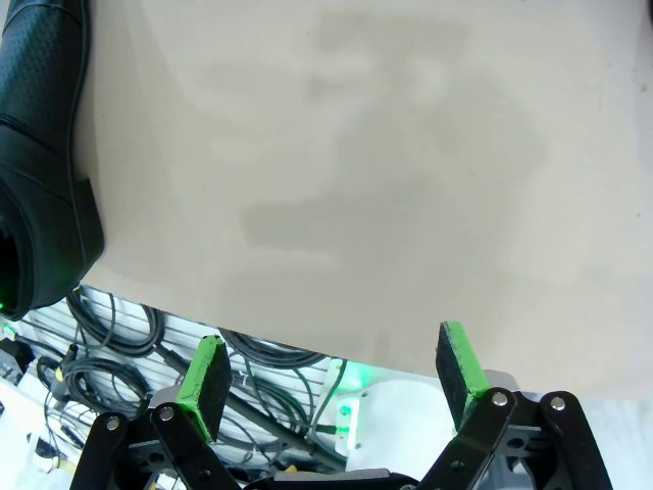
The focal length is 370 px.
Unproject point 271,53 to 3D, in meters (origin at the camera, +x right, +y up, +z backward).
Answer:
(-0.031, 0.110, -0.183)

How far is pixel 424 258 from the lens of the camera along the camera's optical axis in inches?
9.19

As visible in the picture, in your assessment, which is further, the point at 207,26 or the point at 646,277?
the point at 646,277

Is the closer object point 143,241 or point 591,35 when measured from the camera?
point 591,35

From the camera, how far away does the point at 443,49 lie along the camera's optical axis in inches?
6.69

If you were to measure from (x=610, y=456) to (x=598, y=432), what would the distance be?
0.135 metres

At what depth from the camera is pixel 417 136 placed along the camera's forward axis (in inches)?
7.73

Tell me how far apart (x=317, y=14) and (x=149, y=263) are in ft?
0.700

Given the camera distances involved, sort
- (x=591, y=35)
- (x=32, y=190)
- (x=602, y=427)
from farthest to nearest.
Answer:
(x=602, y=427) → (x=32, y=190) → (x=591, y=35)

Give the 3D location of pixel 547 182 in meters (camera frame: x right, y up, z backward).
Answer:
(0.135, 0.044, -0.196)

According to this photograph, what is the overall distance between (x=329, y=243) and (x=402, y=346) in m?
0.101

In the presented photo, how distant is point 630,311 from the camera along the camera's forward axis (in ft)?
0.757

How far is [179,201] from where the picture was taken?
0.774 feet

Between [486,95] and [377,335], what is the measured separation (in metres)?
0.181

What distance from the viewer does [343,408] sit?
499 millimetres

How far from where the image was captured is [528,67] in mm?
166

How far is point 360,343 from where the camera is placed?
0.276m

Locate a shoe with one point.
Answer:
(41, 154)
